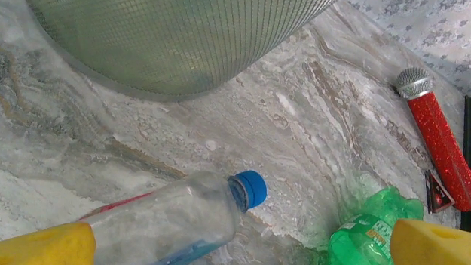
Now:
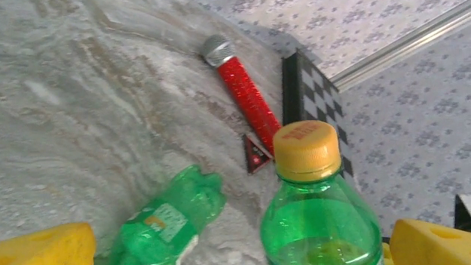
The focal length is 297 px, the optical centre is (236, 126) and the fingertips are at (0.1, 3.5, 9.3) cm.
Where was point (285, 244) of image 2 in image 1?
out of view
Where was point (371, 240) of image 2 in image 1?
out of view
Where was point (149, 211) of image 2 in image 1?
[367, 225]
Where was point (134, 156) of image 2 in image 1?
[340, 170]
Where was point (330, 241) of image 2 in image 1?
out of view
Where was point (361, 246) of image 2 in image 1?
out of view
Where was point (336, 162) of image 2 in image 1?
out of view
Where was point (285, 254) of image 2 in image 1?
out of view
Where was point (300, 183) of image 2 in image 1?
out of view
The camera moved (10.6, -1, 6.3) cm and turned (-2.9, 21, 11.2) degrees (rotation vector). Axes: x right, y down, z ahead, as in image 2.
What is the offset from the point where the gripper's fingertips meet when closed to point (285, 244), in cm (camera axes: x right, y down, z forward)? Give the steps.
In image 1: out of view, so can't triangulate
Depth ~ 14.4 cm
Right of the camera = (x - centre x) * depth / focal length = (285 - 236) * 14.4 / 297 = 2.4 cm
Down from the camera = (y - centre y) * depth / focal length = (244 - 126) * 14.4 / 297 = 5.7 cm
Offset = (right, down, depth) - fingertips = (2.4, 5.7, 14.4) - (0.1, 3.5, 9.3) = (2.3, 2.2, 5.1) cm
Would the fingertips close on that exact spot? no
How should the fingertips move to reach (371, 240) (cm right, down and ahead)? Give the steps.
In image 1: out of view, so can't triangulate
Depth ~ 13.9 cm
Right of the camera = (x - centre x) * depth / focal length = (371 - 236) * 13.9 / 297 = 6.3 cm
Down from the camera = (y - centre y) * depth / focal length = (240 - 126) * 13.9 / 297 = 5.3 cm
Offset = (right, down, depth) - fingertips = (6.3, 5.3, 13.9) - (0.1, 3.5, 9.3) = (6.2, 1.8, 4.6) cm
Would the fingertips close on that exact spot? no
